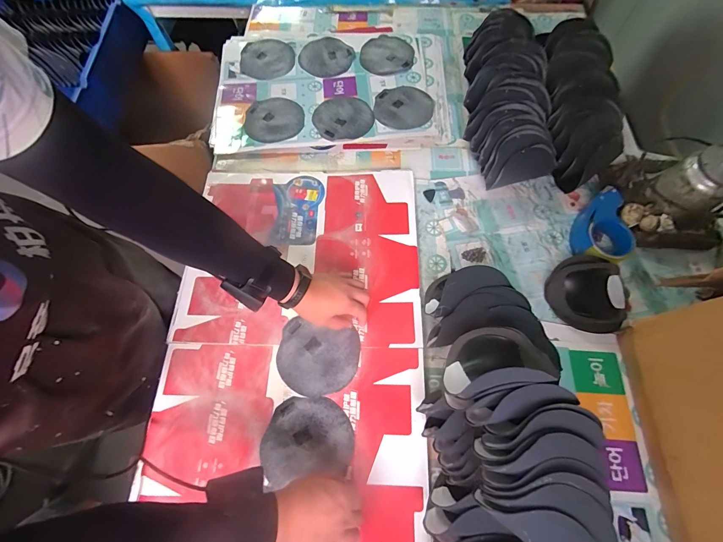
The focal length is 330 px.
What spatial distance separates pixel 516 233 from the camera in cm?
70.6

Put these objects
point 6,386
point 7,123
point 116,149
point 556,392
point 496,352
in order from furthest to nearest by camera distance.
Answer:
point 496,352 > point 556,392 > point 116,149 > point 6,386 > point 7,123

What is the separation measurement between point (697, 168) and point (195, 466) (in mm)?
1031

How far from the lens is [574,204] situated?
2.437 ft

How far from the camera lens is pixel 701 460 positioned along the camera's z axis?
18.16 inches

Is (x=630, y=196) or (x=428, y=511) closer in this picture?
(x=428, y=511)

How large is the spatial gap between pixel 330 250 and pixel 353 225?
0.074 metres

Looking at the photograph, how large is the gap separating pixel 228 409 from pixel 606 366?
0.681 metres

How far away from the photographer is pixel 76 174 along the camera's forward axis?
1.093 ft

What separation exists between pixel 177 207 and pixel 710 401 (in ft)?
2.422

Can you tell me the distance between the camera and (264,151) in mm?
797

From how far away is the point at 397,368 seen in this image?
1.907 ft

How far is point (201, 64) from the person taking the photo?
55.07 inches

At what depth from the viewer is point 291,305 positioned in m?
0.517

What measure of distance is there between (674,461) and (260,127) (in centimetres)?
101.3

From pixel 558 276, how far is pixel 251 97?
86.8cm

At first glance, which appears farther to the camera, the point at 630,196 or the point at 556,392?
the point at 630,196

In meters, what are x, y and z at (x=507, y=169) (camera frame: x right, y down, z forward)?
(0.306, -0.213, 0.691)

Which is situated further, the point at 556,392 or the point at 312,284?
the point at 312,284

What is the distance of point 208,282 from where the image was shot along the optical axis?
65.2 centimetres

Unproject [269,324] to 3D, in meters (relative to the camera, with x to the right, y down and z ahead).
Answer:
(-0.173, 0.102, 0.620)

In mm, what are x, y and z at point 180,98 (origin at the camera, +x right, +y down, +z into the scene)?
(-790, -755, 1437)

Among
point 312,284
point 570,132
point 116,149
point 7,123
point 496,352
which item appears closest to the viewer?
point 7,123
